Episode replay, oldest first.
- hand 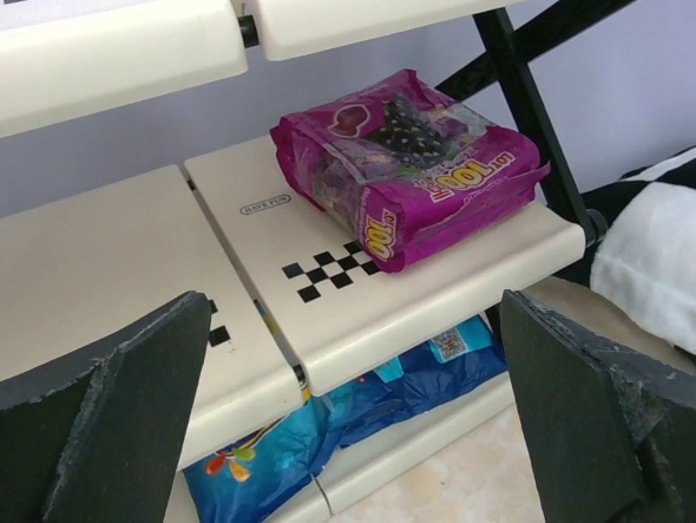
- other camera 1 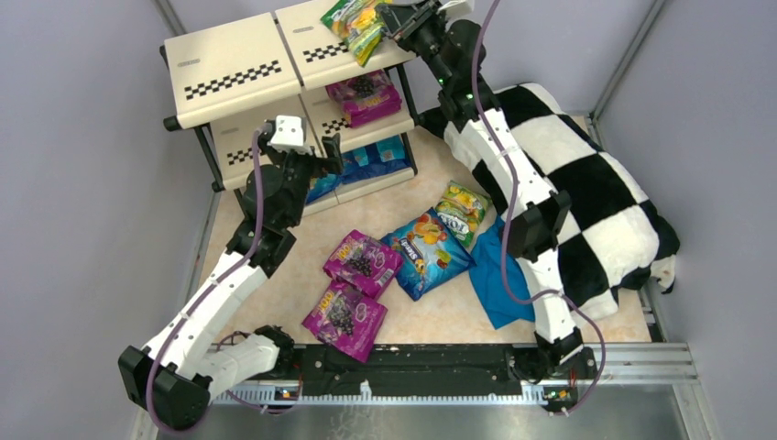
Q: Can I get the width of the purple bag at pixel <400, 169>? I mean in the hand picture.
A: roughly 146mm
